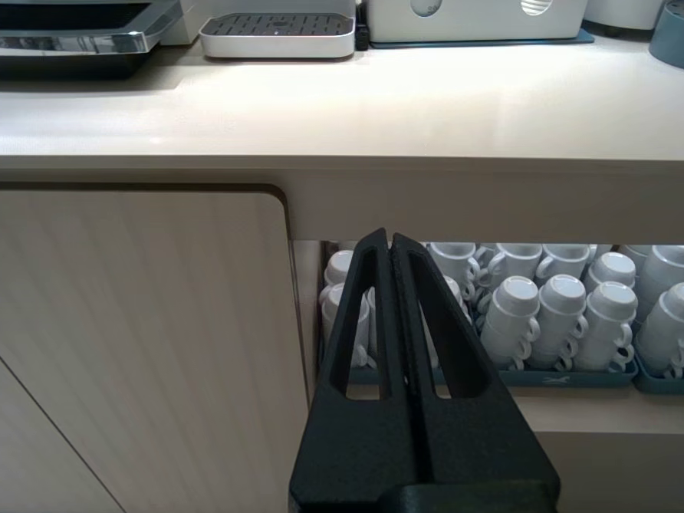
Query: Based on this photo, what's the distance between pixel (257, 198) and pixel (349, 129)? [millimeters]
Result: 111 mm
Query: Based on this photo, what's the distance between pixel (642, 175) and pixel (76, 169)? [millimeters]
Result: 525 mm
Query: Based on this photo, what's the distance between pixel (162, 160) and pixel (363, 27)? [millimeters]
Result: 345 mm
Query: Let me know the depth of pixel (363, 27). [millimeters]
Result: 656 mm
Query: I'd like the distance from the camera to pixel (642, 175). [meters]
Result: 0.455 m
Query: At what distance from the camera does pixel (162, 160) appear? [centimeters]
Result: 45.9 cm
